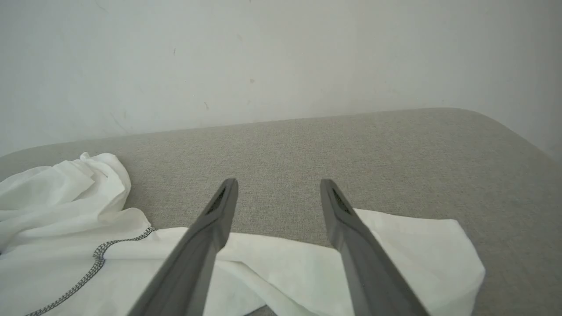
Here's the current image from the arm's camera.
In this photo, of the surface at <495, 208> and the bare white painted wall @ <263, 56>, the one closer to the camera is the surface at <495, 208>.
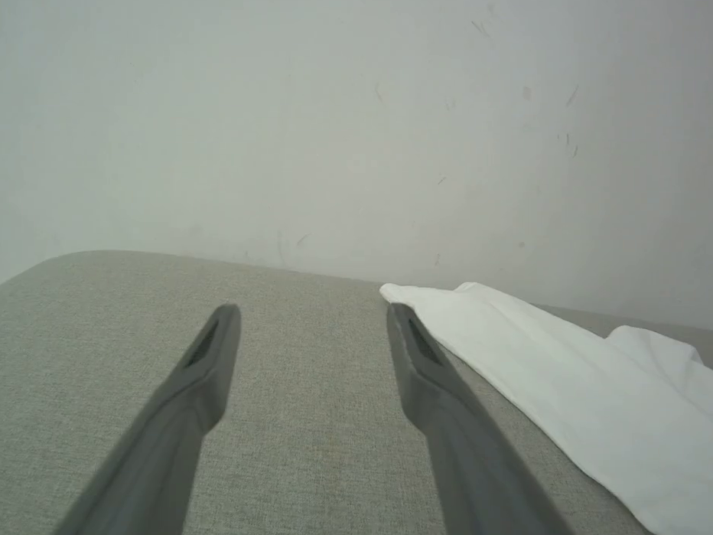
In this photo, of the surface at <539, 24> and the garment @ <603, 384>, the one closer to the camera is the garment @ <603, 384>.
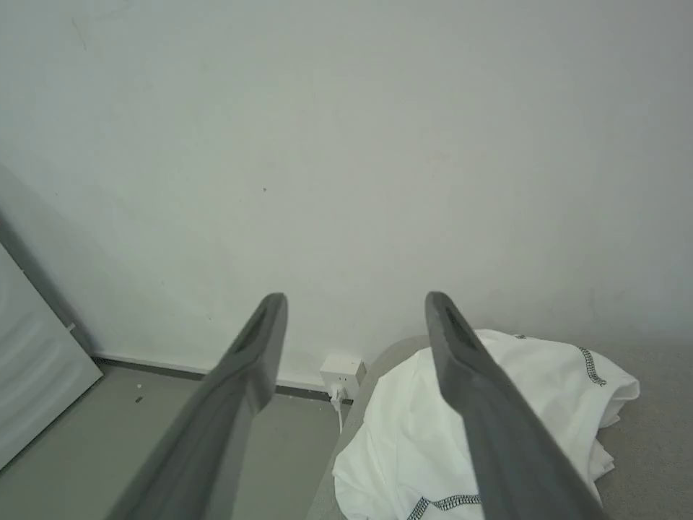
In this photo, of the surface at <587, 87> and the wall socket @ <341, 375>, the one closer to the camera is the surface at <587, 87>.
